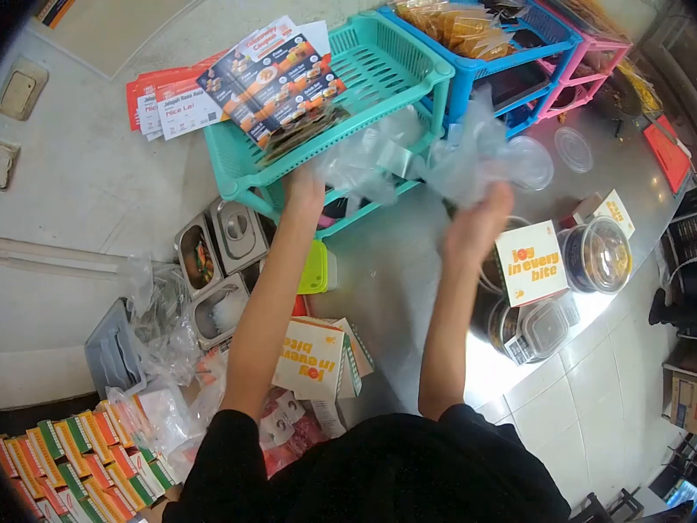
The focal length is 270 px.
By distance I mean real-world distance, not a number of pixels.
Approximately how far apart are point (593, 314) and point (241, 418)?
0.720 meters

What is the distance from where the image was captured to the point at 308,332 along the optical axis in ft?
1.224

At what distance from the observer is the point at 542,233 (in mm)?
327

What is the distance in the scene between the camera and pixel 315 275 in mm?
472

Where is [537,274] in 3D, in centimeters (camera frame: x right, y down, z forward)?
(27.6, 1.8, 32.3)

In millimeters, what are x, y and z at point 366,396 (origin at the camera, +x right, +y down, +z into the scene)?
(39, 309, 560)

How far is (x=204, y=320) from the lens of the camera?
53.9 cm

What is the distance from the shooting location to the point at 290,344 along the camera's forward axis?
0.374 m

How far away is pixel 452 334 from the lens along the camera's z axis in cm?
30.1

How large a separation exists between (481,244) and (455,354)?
139 mm

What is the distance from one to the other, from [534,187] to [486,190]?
0.332m

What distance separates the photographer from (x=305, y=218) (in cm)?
33.5

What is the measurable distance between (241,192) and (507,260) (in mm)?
359

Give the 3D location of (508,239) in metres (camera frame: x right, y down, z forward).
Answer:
(0.234, -0.033, 0.344)

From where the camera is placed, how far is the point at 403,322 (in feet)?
1.767

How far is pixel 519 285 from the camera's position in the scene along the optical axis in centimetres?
33.0
